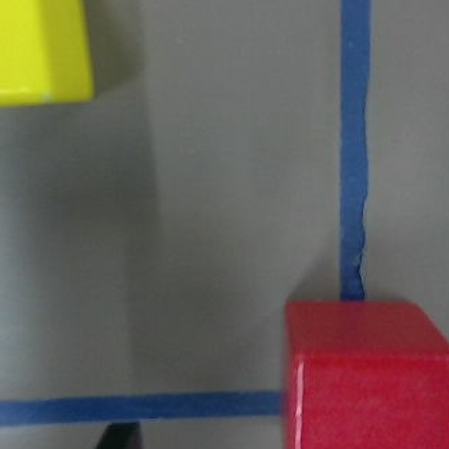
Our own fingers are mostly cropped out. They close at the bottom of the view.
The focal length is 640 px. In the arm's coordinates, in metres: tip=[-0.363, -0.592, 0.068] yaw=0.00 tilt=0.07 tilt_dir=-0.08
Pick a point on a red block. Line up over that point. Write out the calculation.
Red block: pixel (373, 370)
Going straight down, the gripper lands at: (322, 396)
Gap right in the image ≈ 0.014 m
Gap up in the image ≈ 0.007 m
Image right, in the arm's axes = (cos(yaw), sin(yaw)) = (cos(0.00), sin(0.00)) = (1.000, 0.000)
Image up, in the arm's axes = (-sin(yaw), cos(yaw)) = (0.000, 1.000)
Move = gap right × image right + gap up × image up = 0.014 × (1.000, 0.000) + 0.007 × (0.000, 1.000) = (0.014, 0.007) m
Target = tip + move = (-0.363, -0.592) + (0.014, 0.007) = (-0.349, -0.585) m
Length of the move = √(0.014² + 0.007²) = 0.016 m
Lined up before moving (within 0.02 m)? 0.016 < 0.02, so yes
